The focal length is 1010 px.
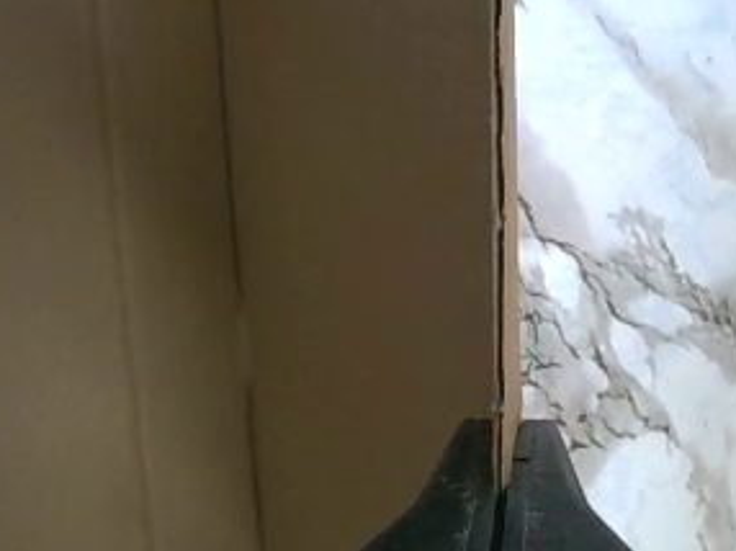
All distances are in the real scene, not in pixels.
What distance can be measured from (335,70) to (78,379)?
3.94 inches

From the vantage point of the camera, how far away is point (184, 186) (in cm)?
25.1

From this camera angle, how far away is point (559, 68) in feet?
0.980

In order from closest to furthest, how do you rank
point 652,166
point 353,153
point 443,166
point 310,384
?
1. point 443,166
2. point 353,153
3. point 310,384
4. point 652,166

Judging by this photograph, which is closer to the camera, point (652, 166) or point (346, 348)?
point (346, 348)

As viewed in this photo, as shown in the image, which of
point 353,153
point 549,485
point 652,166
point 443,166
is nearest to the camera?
point 549,485

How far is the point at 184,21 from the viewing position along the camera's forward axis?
0.248 meters

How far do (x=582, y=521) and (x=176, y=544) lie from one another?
0.579 ft

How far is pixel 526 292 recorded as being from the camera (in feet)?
0.984

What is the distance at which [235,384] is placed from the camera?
0.260 m

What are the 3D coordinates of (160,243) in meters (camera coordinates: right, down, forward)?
(-0.047, -0.007, 0.250)

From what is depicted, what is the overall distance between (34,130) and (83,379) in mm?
56

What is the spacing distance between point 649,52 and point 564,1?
0.036m

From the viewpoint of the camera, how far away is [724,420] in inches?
13.52

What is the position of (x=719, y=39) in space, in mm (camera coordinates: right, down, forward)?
(117, -80, 327)

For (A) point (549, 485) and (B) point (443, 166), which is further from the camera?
(B) point (443, 166)

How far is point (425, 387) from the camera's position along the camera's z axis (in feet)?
0.552

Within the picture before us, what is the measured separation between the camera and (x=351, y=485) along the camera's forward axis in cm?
20.8

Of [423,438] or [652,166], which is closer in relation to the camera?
[423,438]

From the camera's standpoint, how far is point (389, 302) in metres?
0.178

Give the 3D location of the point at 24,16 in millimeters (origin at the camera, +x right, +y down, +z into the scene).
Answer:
(-72, -55, 233)

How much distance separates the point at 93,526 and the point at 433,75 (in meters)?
0.147

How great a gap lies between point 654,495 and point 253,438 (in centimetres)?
14.6
